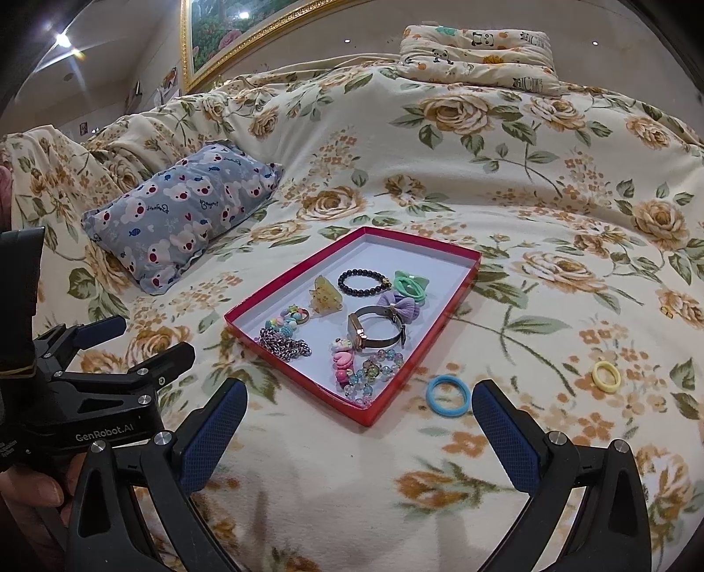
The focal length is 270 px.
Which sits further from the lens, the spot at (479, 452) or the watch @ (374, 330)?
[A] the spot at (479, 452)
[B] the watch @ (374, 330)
[B] the watch @ (374, 330)
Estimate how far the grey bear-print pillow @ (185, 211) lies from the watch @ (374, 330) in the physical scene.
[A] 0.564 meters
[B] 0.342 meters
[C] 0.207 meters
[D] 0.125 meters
[A] 0.564 meters
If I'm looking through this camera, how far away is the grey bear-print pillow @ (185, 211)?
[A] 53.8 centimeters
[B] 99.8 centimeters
[A] 53.8 centimeters
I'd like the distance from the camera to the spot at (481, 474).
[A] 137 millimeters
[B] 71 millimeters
[A] 137 millimeters
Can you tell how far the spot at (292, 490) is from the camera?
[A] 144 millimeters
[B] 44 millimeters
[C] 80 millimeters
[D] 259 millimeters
[A] 144 millimeters
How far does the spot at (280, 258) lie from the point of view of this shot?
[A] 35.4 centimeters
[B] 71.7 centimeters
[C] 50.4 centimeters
[C] 50.4 centimeters
